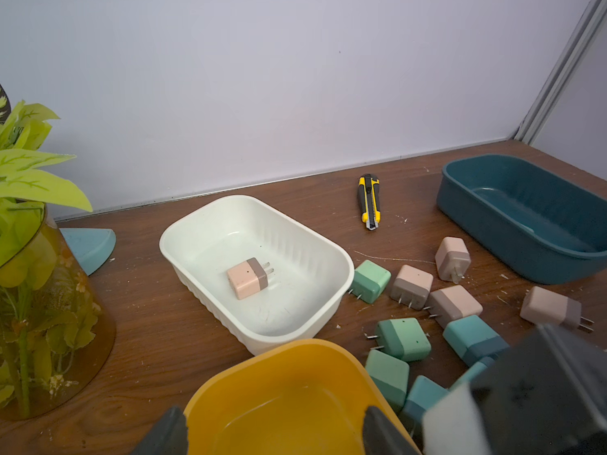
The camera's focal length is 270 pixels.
Input: Gripper-frame vertical error to the yellow bin at [276, 415]? Report lengths in centimeters. Roughly is fine.
Output: down by 16
Input: What distance along the pointing axis separates the jaws from the yellow bin at [276, 415]? Report lengths in centimeters. Roughly is fine. Digits only.
Output: 11
